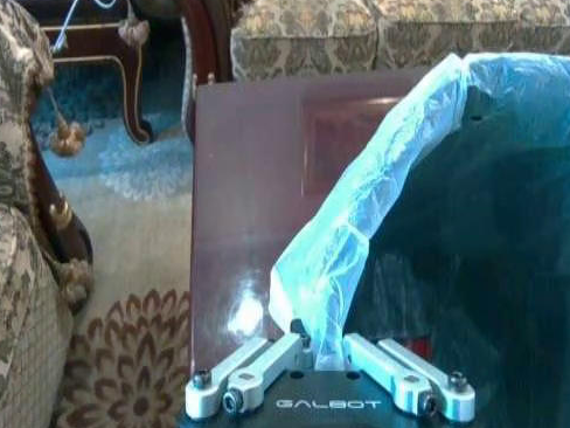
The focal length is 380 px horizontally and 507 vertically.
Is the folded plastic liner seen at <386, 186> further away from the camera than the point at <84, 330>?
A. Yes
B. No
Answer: B
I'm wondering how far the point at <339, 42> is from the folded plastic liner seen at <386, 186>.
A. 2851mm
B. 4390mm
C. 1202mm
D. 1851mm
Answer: C
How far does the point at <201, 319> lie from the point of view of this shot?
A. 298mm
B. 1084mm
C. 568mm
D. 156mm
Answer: C
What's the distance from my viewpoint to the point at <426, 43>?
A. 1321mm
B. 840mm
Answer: A
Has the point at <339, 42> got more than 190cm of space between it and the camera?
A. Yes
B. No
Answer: B
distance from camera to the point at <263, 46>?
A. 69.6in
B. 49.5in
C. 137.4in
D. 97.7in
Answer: B
